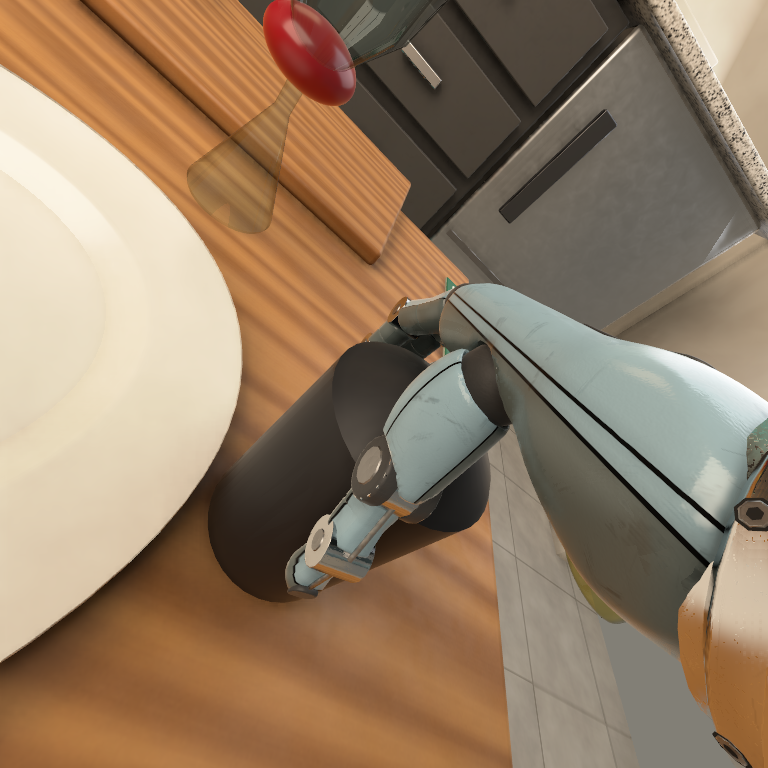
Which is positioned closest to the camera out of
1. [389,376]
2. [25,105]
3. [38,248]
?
[389,376]

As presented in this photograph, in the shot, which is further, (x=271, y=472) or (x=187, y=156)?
(x=187, y=156)

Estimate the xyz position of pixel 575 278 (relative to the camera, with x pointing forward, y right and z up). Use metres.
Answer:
(1.913, 0.956, 0.527)

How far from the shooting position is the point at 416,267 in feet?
2.471

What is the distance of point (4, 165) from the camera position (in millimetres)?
257

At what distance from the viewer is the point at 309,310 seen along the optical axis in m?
0.420

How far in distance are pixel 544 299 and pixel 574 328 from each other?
6.922 feet

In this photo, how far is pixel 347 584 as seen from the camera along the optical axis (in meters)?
0.266

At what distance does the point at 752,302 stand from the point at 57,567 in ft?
9.889

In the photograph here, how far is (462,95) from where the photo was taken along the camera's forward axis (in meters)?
1.501

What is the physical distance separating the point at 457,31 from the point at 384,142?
1.457 feet

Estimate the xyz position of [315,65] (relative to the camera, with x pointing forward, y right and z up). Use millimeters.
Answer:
(311, -56, 259)

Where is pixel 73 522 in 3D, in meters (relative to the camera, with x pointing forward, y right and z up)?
(0.167, -0.136, -0.061)

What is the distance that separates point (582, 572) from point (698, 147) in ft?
7.057

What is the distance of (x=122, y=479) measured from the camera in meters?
0.189

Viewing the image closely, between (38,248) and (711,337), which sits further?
(711,337)

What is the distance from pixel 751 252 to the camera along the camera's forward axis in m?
2.352

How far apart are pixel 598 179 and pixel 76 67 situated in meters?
1.854

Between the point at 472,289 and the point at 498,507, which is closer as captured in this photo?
the point at 472,289

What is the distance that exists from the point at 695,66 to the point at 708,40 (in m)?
0.891

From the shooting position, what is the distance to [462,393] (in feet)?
0.345

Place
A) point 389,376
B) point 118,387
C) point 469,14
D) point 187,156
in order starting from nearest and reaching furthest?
1. point 389,376
2. point 118,387
3. point 187,156
4. point 469,14

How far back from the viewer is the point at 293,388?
0.337m
